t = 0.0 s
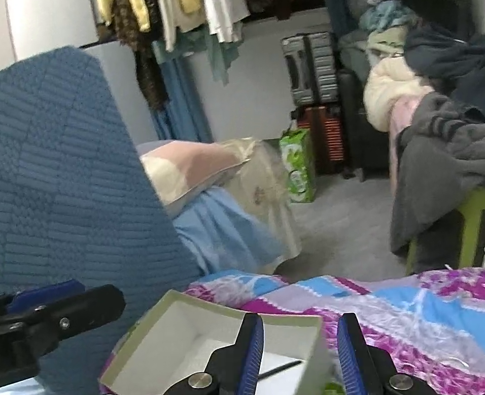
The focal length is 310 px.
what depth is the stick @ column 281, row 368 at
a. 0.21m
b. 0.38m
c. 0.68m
b
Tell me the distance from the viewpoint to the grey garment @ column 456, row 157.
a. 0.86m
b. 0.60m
b
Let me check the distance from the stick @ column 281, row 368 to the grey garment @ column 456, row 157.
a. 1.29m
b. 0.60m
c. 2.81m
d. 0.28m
b
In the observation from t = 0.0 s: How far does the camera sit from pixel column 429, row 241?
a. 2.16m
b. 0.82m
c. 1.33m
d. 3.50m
b
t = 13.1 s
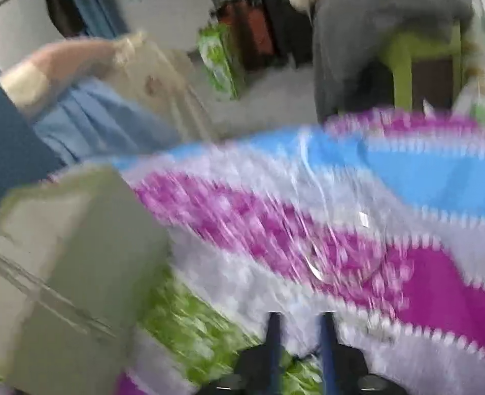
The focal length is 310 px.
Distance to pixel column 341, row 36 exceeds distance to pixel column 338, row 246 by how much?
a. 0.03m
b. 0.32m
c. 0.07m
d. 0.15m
b
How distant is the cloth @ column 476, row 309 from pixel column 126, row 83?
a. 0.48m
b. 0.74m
b
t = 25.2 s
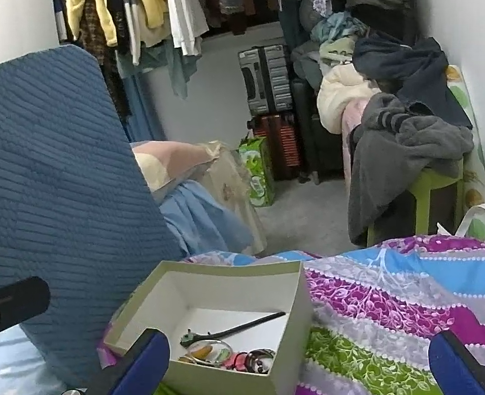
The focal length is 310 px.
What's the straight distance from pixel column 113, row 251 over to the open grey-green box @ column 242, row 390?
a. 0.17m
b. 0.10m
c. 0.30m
c
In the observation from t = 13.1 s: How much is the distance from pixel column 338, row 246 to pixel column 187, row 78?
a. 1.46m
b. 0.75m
b
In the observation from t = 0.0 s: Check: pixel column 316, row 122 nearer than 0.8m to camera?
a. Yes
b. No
b
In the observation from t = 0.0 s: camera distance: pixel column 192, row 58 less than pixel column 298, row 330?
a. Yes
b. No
b
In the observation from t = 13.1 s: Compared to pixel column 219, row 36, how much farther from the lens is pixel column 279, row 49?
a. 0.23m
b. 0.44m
a
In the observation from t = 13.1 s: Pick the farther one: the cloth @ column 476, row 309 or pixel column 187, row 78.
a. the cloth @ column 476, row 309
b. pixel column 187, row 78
b
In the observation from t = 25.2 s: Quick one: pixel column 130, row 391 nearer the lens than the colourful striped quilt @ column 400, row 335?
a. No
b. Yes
b
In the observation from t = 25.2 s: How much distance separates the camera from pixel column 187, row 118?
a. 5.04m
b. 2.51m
b
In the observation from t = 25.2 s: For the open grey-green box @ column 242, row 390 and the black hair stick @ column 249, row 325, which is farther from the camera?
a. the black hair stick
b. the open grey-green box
a
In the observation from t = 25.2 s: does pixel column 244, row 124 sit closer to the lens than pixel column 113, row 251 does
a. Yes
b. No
b
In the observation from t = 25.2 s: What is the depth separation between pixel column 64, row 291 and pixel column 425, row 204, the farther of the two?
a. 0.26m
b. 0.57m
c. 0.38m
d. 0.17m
c
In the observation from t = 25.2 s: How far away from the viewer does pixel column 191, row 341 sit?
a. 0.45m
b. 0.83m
a
